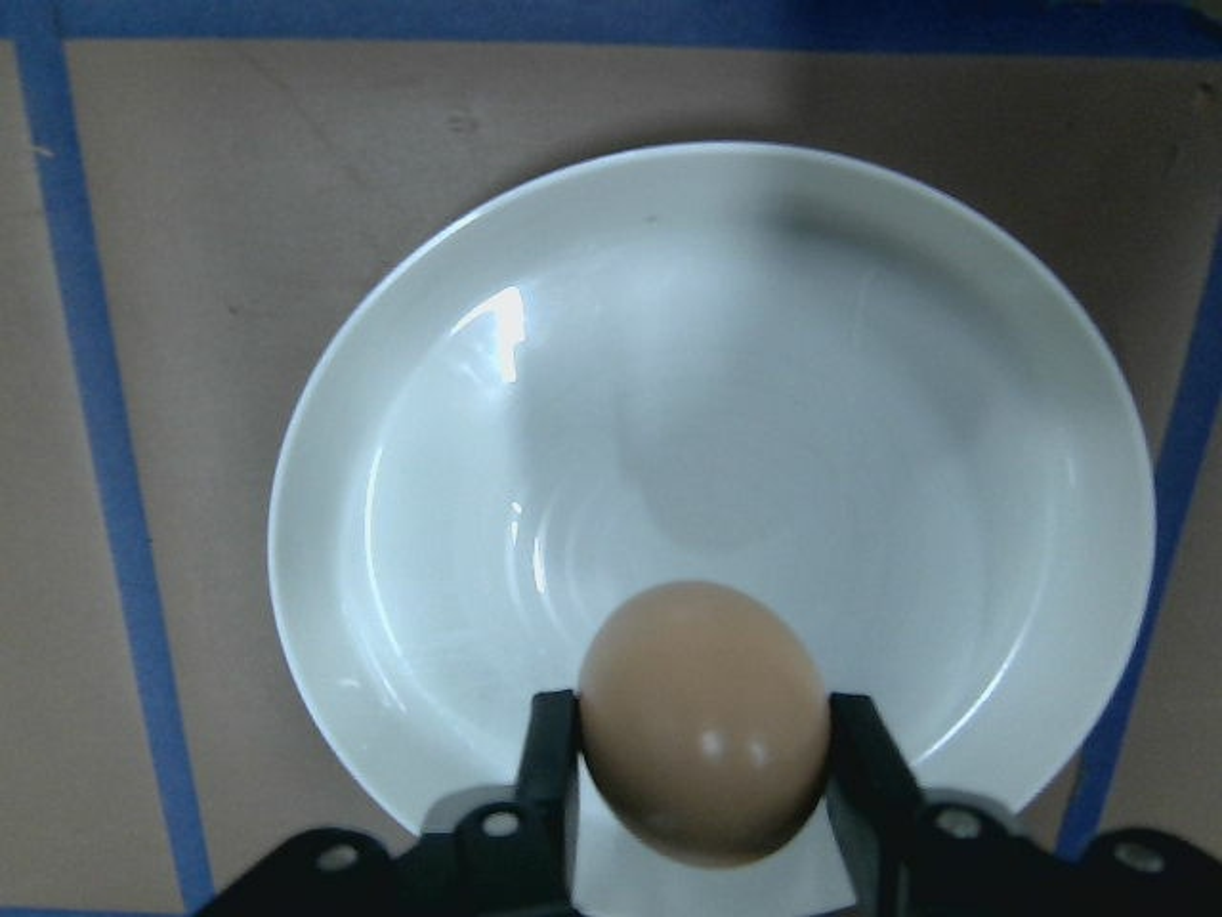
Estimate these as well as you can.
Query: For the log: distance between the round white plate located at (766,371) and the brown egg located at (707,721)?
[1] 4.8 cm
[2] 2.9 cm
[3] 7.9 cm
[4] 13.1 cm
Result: [3]
